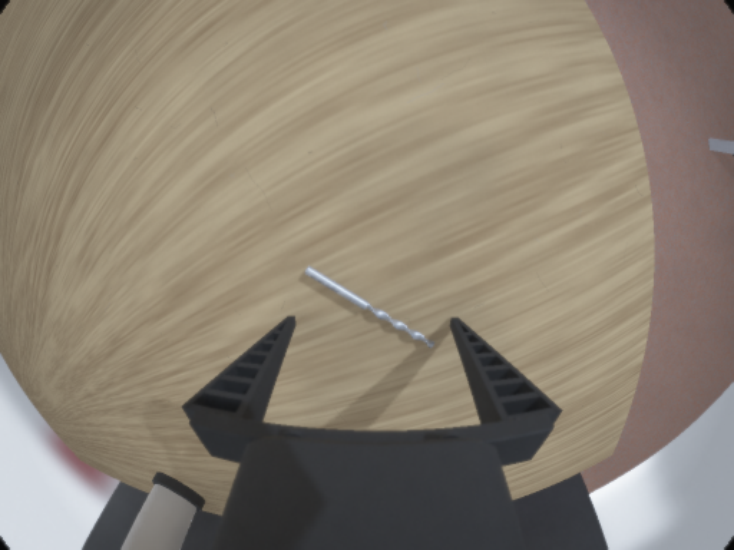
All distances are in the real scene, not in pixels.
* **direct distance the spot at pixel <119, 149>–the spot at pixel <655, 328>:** 88.0 inches
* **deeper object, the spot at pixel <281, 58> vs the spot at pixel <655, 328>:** the spot at pixel <655, 328>
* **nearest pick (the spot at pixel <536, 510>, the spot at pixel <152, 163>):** the spot at pixel <152, 163>
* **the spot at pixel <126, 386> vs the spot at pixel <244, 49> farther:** the spot at pixel <126, 386>
